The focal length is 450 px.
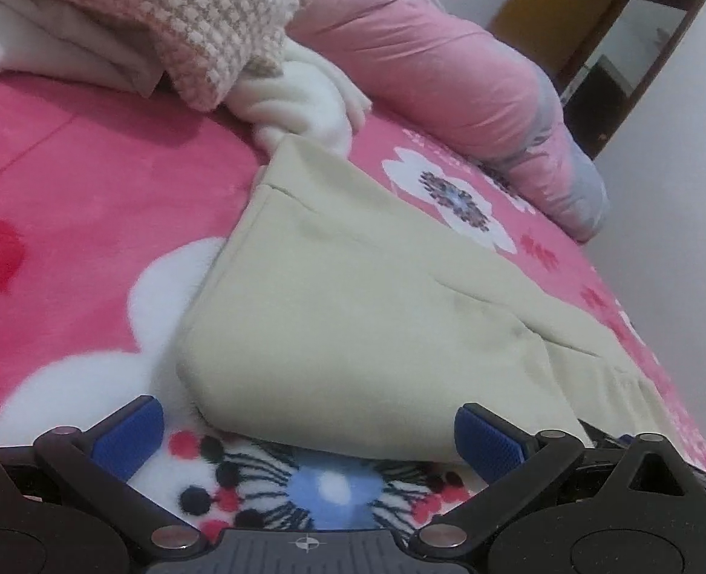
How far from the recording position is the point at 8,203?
161mm

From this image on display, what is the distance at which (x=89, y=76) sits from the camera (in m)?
0.290

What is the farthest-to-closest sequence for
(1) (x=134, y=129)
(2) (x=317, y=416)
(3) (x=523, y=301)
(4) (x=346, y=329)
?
(3) (x=523, y=301) > (1) (x=134, y=129) > (4) (x=346, y=329) > (2) (x=317, y=416)

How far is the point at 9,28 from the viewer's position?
0.706 ft

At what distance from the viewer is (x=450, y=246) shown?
1.098 ft

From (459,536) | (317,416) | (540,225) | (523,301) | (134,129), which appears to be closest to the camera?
(459,536)

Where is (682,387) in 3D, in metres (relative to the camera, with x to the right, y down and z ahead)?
(1.162, 0.332, 1.248)

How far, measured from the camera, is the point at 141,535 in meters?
0.058

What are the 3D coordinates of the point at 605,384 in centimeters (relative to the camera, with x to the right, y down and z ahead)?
(22.4, 8.3, 34.9)

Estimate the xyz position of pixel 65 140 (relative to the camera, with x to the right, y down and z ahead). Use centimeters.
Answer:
(-17.0, -9.0, 22.2)

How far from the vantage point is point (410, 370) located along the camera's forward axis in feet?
0.647

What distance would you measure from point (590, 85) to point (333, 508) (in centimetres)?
312.8

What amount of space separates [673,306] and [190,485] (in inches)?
70.54

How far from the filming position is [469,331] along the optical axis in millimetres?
273

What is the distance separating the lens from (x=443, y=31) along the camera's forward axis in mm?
672

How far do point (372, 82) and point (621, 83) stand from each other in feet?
8.823

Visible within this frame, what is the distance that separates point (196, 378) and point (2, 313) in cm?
7.8

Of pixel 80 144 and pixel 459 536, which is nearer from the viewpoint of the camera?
pixel 459 536

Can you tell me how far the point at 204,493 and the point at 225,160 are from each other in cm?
25.2

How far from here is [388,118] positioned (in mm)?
761

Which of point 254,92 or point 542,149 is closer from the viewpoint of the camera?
point 254,92

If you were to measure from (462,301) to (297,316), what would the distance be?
14.3cm

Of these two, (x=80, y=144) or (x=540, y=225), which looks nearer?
(x=80, y=144)
